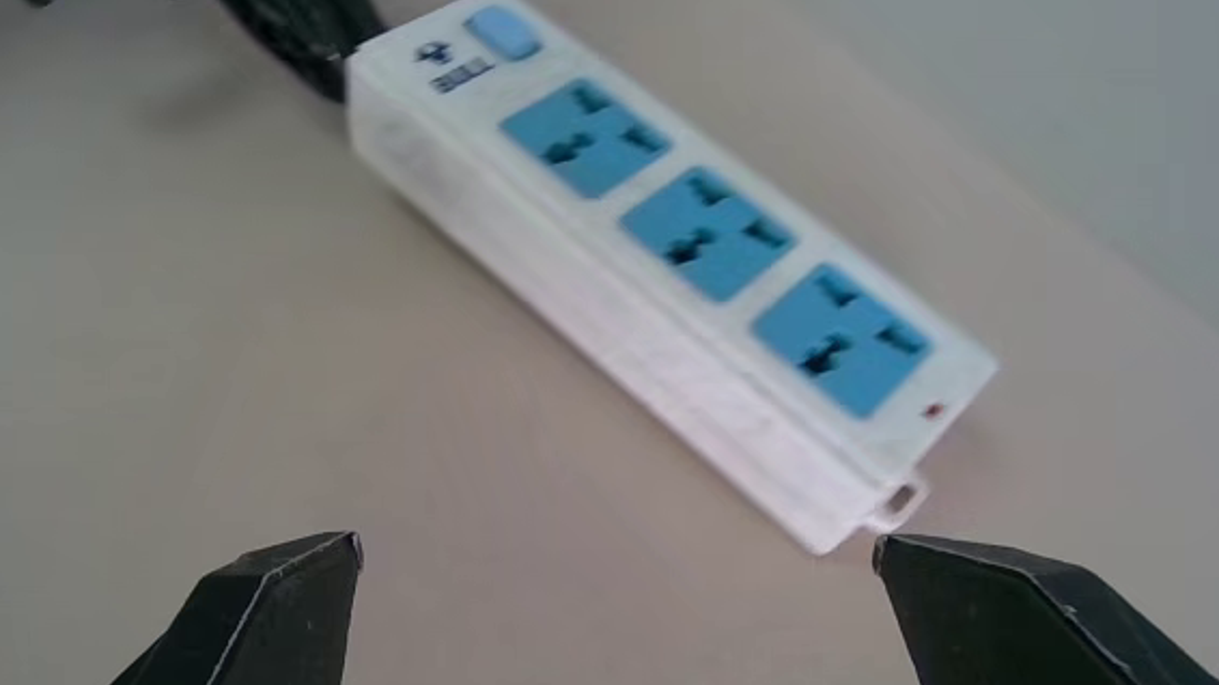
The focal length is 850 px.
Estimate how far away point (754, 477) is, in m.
0.226
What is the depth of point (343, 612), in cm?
9.8
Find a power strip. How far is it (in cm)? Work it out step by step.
Location: (791, 360)
Edges: (399, 28), (914, 464)
Apparent size = √((914 − 399)² + (464 − 28)²) = 675 px
True size ≈ 18.5 cm
Depth = focal length × true size ÷ apparent size = 850 × 18.5 ÷ 675 = 23.3 cm
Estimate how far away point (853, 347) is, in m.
0.219
